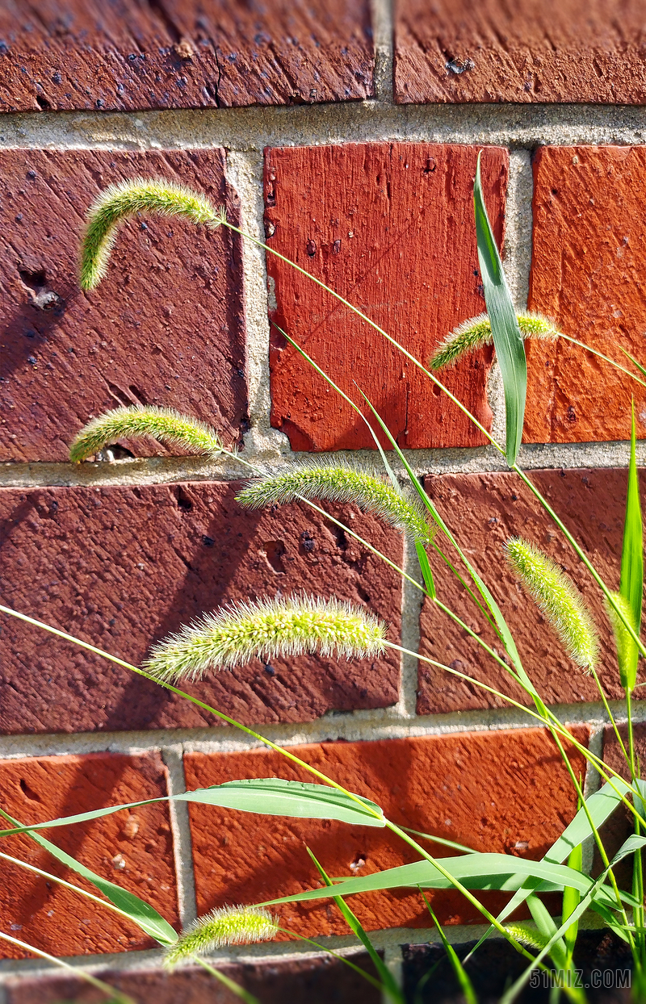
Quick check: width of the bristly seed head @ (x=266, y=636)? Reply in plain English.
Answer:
The bristly seed head @ (x=266, y=636): about 1.7 cm.
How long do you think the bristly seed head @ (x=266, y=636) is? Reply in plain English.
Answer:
Estimated 6.5 cm.
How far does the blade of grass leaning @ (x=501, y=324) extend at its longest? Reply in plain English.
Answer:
close to 8.2 cm
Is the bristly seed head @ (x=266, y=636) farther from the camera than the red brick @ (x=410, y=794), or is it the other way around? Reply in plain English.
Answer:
Probably the red brick.
